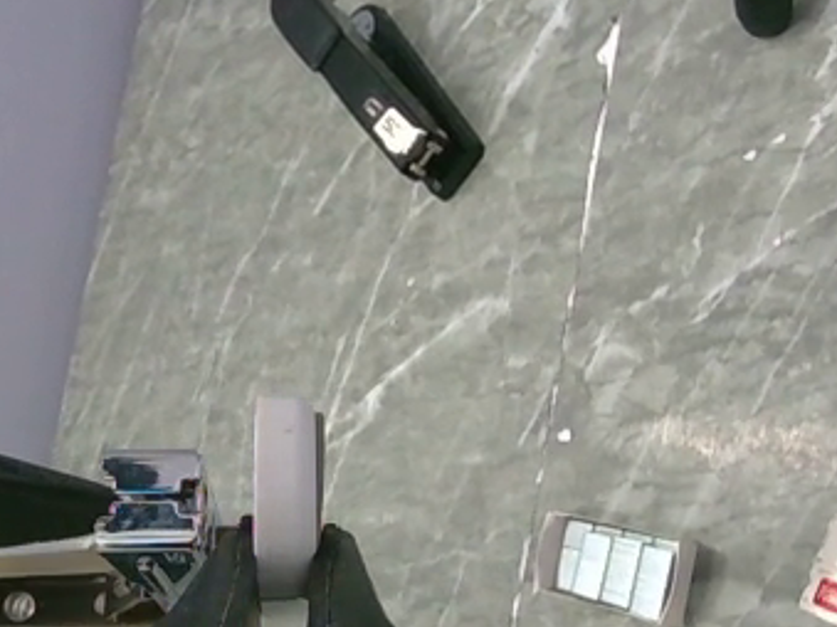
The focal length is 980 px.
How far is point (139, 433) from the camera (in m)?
0.675
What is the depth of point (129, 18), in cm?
84.9
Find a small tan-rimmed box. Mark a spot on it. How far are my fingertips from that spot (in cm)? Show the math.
Where the fingertips would meet: pixel (288, 550), depth ≈ 14.9 cm
Small tan-rimmed box: pixel (633, 571), depth ≈ 33.7 cm
Ahead = object depth − fingertip depth = 33.7 − 14.9 = 18.8 cm
Right of the fingertips ≈ 11.3 cm
Down from the fingertips ≈ 3.1 cm
Distance = √(ahead² + right² + down²) = √(18.8² + 11.3² + 3.1²) = 22.2 cm
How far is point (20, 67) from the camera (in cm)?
79.7
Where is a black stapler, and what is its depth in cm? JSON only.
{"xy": [359, 50], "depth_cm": 46.3}
